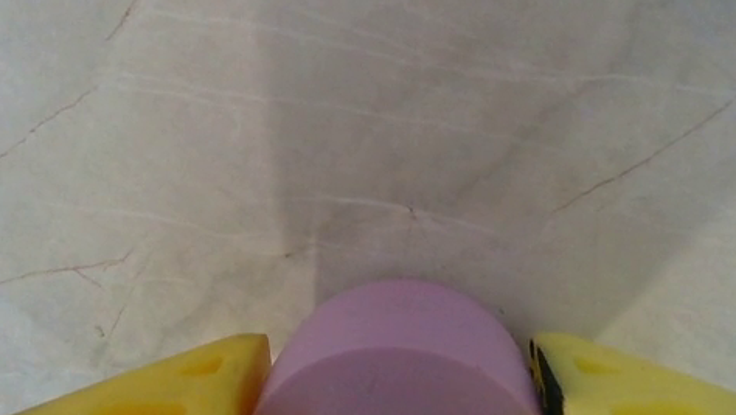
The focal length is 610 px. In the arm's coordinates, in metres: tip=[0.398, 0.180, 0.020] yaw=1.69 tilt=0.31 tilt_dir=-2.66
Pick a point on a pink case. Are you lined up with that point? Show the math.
Pink case: at (395, 398)
Spot straight below the gripper: (396, 366)
Gap right in the image ≈ 0.002 m
Gap up in the image ≈ 0.008 m, ignoring height (the point only appears below the landing spot because of the viewpoint)
Image right, in the arm's axes = (cos(yaw), sin(yaw)) = (cos(1.69), sin(1.69)) = (-0.119, 0.993)
Image up, in the arm's axes = (-sin(yaw), cos(yaw)) = (-0.993, -0.119)
Move = gap right × image right + gap up × image up = 0.002 × (-0.119, 0.993) + 0.008 × (-0.993, -0.119) = (-0.008, 0.001) m
New position = tip + move = (0.398, 0.180) + (-0.008, 0.001) = (0.390, 0.181) m
Distance to move = √((-0.008)² + 0.001²) = 0.008 m
Lined up (within 0.02 m)? 0.008 < 0.02, so yes
